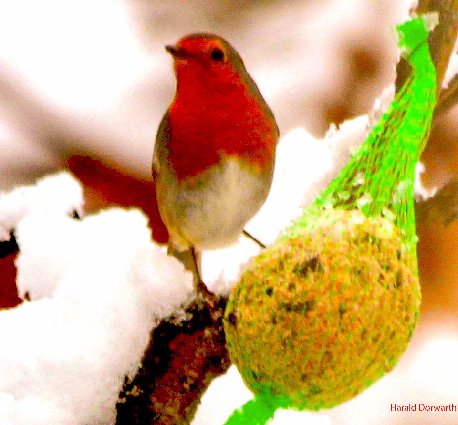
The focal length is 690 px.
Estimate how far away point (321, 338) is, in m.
0.196
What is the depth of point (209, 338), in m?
0.239
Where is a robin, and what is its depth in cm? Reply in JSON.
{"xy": [212, 148], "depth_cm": 25.1}
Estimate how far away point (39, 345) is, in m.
0.225
